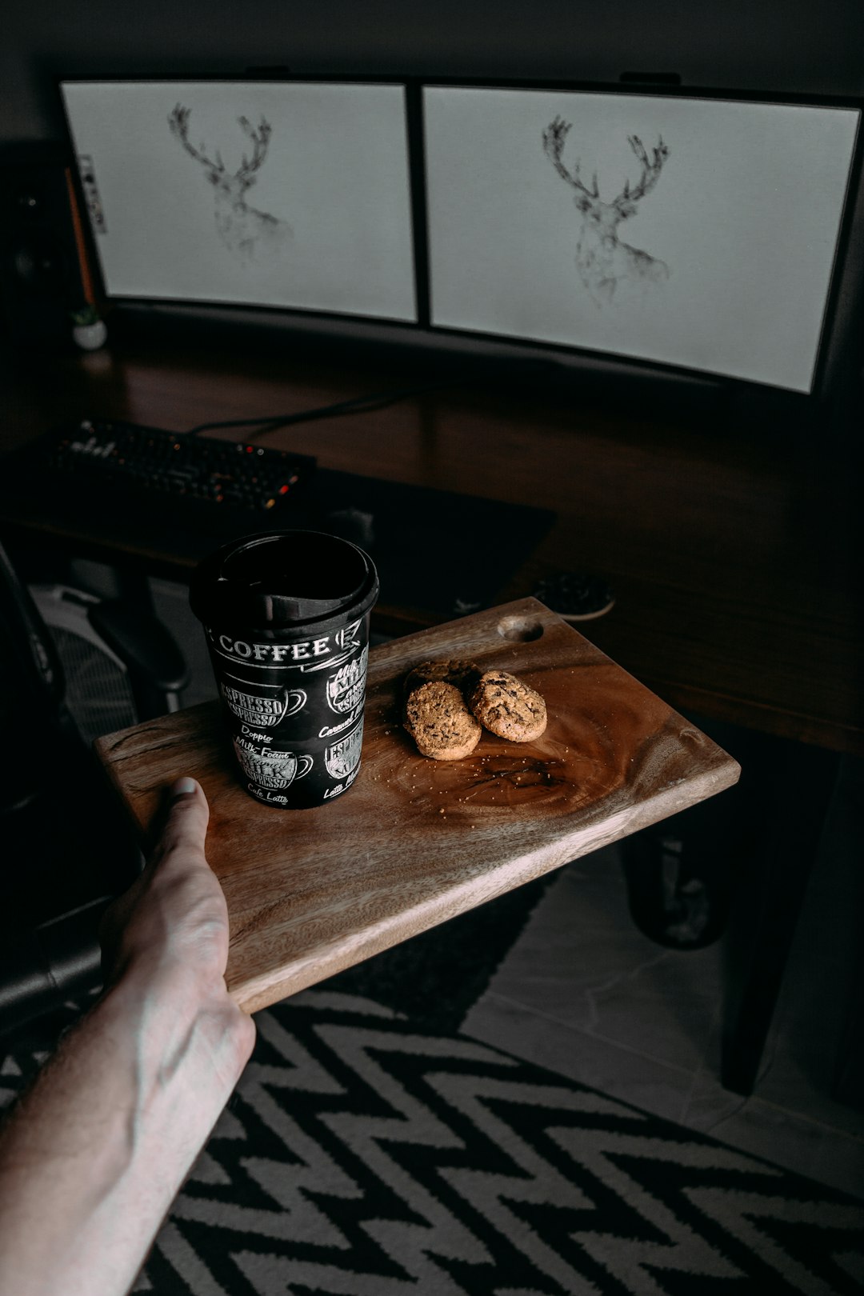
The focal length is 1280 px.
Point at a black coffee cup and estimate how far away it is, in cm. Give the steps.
Location: (290, 658)
Edges: (280, 532), (301, 806)
Apparent size = sqrt((301 - 280)^2 + (806 - 532)^2) = 275 px
Real size: about 15.5 cm
Distance = focal length * real size / apparent size = 1280 * 15.5 / 275 = 72.1 cm
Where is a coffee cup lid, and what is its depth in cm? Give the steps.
Location: (282, 579)
Edges: (190, 589), (374, 572)
Apparent size = sqrt((374 - 190)^2 + (589 - 572)^2) = 185 px
Real size: about 10.5 cm
Distance = focal length * real size / apparent size = 1280 * 10.5 / 185 = 72.6 cm
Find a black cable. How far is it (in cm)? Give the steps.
Location: (319, 411)
Edges: (184, 434), (443, 385)
Apparent size = sqrt((443 - 184)^2 + (434 - 385)^2) = 264 px
Real size: about 31.8 cm
Distance = focal length * real size / apparent size = 1280 * 31.8 / 264 = 154.2 cm
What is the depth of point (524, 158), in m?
1.370
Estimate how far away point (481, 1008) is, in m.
1.471
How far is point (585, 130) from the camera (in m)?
1.315
